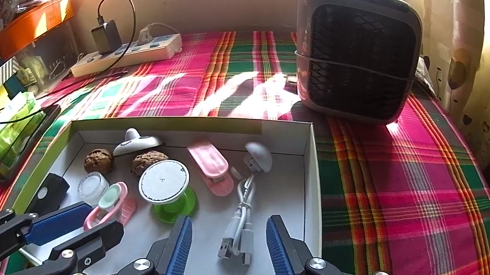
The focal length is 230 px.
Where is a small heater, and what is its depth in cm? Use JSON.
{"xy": [359, 37], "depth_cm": 13.6}
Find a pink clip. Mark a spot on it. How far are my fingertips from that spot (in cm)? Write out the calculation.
Where the fingertips would meet: pixel (228, 226), depth ≈ 12.9 cm
Pink clip: pixel (213, 165), depth ≈ 15.1 cm
Ahead = object depth − fingertip depth = 15.1 − 12.9 = 2.2 cm
Right of the fingertips ≈ -1.0 cm
Down from the fingertips ≈ -3.6 cm
Straight-line distance = √(ahead² + right² + down²) = √(2.2² + (-1.0)² + (-3.6)²) = 4.3 cm
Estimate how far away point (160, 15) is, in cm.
43.5
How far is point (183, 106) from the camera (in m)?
0.246
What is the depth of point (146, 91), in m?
0.283
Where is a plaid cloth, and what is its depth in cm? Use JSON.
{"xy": [408, 207], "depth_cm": 13.6}
